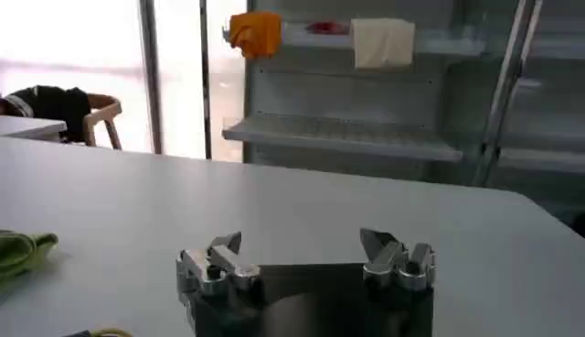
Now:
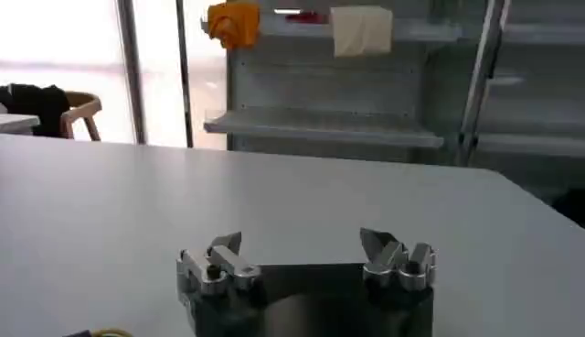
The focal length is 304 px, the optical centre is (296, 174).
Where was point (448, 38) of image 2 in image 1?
[471, 52]
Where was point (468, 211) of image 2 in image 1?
[496, 240]
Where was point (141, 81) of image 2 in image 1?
[160, 85]
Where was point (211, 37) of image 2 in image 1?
[232, 45]
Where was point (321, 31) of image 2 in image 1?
[342, 42]
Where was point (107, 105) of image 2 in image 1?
[127, 108]
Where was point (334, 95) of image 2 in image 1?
[351, 105]
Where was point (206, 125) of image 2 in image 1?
[223, 131]
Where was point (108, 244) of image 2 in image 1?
[139, 266]
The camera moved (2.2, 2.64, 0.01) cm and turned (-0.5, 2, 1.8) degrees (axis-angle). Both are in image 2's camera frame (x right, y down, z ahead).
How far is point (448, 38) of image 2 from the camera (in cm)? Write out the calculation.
Same point in image 1: (471, 52)
Lens distortion: small
With the camera's turn undone = (471, 52) rotated by (0.5, -2, -1.8) degrees = (454, 46)
Parallax in y = 46 - 38 = 8 px, too small to triangulate
Depth by eye ≈ 101.0 cm
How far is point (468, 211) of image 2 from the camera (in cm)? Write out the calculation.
Same point in image 1: (496, 240)
Lens distortion: small
With the camera's turn undone = (496, 240) rotated by (0.5, -2, -1.8) degrees = (483, 230)
Parallax in y = 230 - 211 = 19 px
Pixels from centre = 230 - 174 = 56 px
Depth = (focal length * move down - pixels from centre * move ahead) / parallax = (304 * 2.64 - 56 * 0.01) / 19 = (802.56 - 0.56) / 19 = 802 / 19 = 42.2 cm
